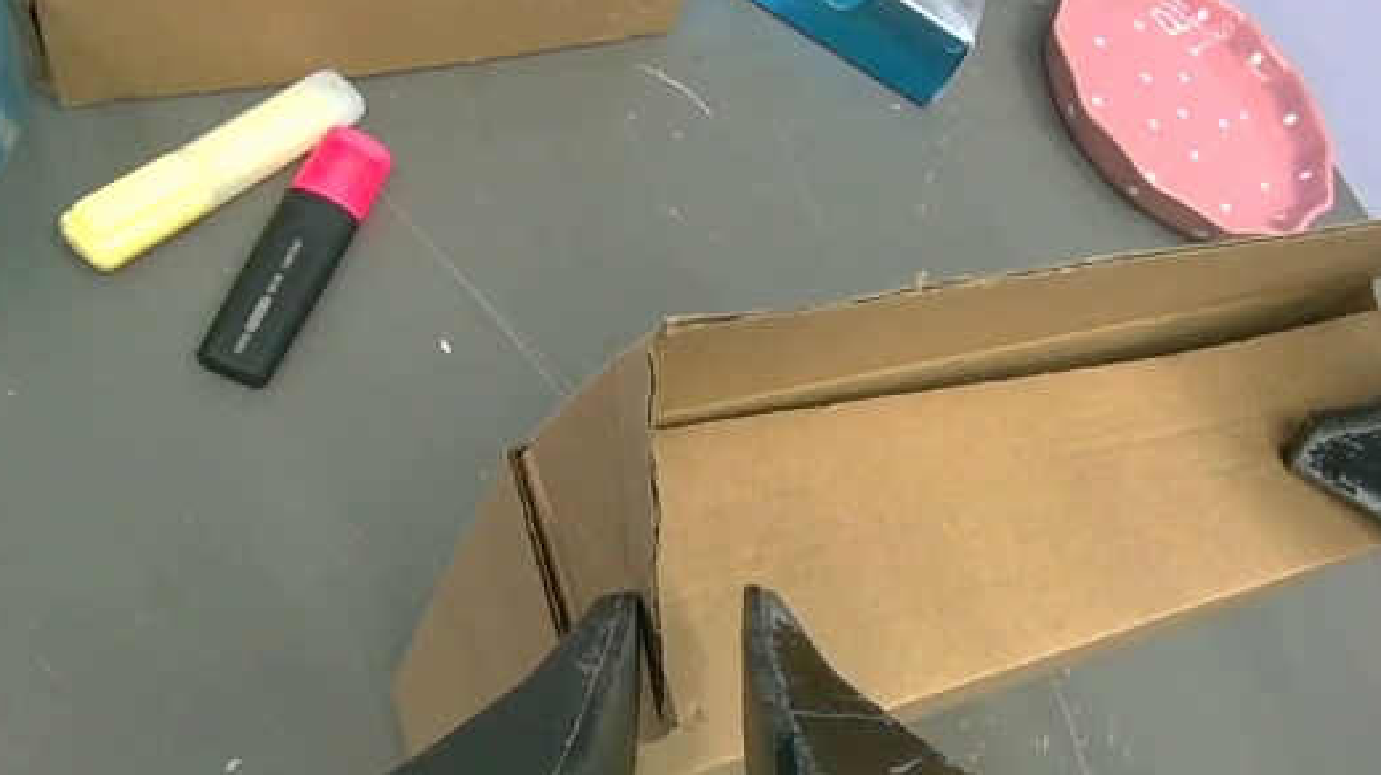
width check, the yellow highlighter at (126, 216) vs 1 centimetre: is it wider
yes

Need depth of the paper box at (989, 479) from the camera. Roughly is fine.
21 centimetres

Give me the range from the camera to the yellow highlighter at (126, 216). Roughly is fine.
34 centimetres

What does the yellow highlighter at (126, 216) measure lengthwise? Roughly is fine.
12 centimetres

